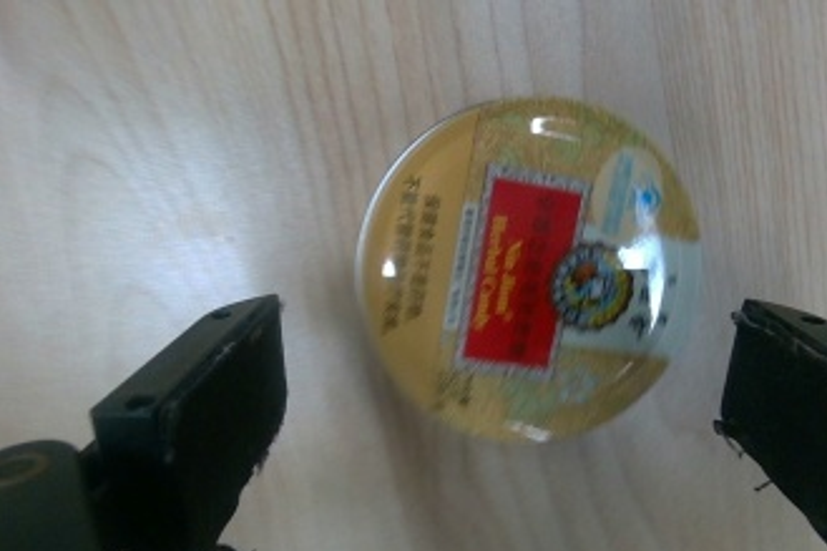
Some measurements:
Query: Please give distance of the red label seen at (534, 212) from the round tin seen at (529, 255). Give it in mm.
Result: Roughly 8 mm.
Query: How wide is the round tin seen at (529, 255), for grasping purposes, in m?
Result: Something like 0.069 m.
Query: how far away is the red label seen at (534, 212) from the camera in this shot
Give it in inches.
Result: Roughly 4.2 in.
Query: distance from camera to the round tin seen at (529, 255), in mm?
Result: Looks like 108 mm.
